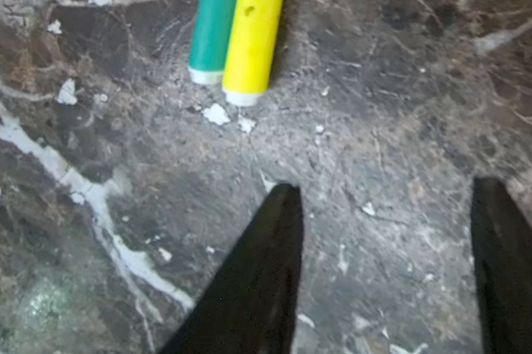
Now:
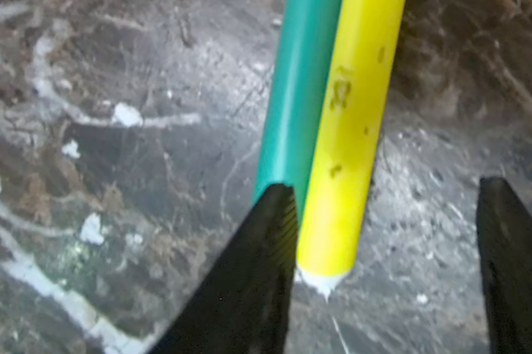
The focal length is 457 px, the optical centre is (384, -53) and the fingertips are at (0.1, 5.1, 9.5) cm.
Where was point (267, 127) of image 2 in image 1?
out of view
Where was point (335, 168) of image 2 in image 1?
[249, 9]
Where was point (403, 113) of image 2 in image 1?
out of view
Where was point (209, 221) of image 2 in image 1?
[159, 77]
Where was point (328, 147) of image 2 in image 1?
out of view
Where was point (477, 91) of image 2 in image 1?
out of view
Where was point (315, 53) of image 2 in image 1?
out of view
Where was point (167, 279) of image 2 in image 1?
[125, 129]
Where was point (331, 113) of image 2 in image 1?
out of view
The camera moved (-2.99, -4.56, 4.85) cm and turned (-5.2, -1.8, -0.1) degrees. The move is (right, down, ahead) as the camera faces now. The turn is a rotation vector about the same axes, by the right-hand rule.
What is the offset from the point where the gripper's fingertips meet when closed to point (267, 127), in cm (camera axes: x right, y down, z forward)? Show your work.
In image 1: out of view, so can't triangulate
Estimated depth ≈ 11.9 cm
Right of the camera ≈ -3.1 cm
Down from the camera ≈ 4.4 cm
Offset = (right, down, depth) - fingertips = (-3.1, 4.4, 11.9) - (0.1, 5.1, 9.5) = (-3.2, -0.7, 2.4) cm
Between the fingers? no
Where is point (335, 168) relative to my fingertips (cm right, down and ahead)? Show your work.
In image 1: (249, 9)
Lens distortion: small
With the camera's turn undone = (249, 9) rotated by (5.2, 1.8, 0.1) degrees = (265, -33)
Disparity in y = -33 - 168 = -201 px
Pixels from centre = -33 - (-53) = 20 px
Depth = (focal length * move down - pixels from centre * move ahead) / disparity = (457 * (-4.56) - 20 * 4.85) / (-201) = (-2083.92 - 97) / (-201) = -2180.92 / (-201) = 10.9 cm
Right of the camera ≈ -1.2 cm
Down from the camera ≈ 4.9 cm
Offset = (right, down, depth) - fingertips = (-1.2, 4.9, 10.9) - (0.1, 5.1, 9.5) = (-1.3, -0.2, 1.4) cm
Between the fingers? maybe
